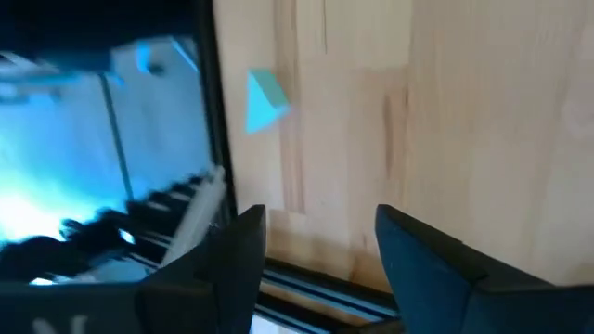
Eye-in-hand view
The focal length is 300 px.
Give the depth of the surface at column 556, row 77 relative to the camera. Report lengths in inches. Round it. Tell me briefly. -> Somewhere near 7 in.
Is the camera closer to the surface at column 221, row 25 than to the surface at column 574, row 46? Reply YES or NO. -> NO
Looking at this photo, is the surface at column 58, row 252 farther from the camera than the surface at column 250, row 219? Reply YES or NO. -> YES
